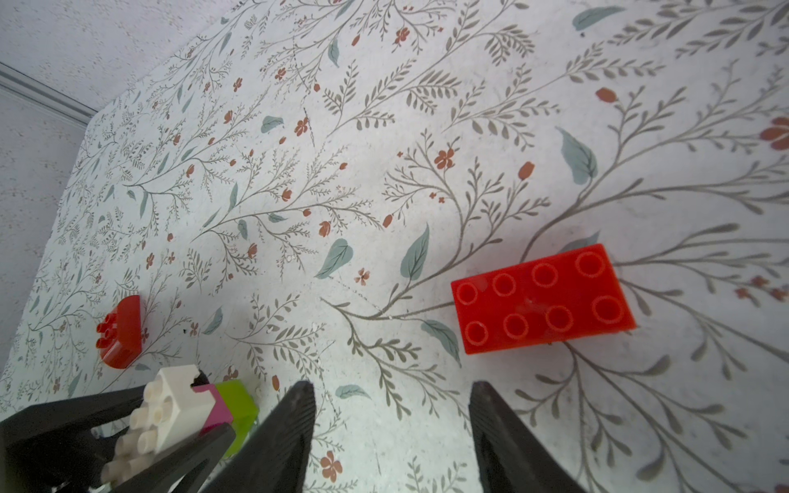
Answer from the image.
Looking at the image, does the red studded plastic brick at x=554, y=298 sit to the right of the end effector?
yes

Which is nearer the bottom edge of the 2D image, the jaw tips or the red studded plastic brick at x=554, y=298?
the jaw tips

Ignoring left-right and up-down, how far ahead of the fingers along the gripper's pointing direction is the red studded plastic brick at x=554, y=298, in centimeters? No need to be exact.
3 cm

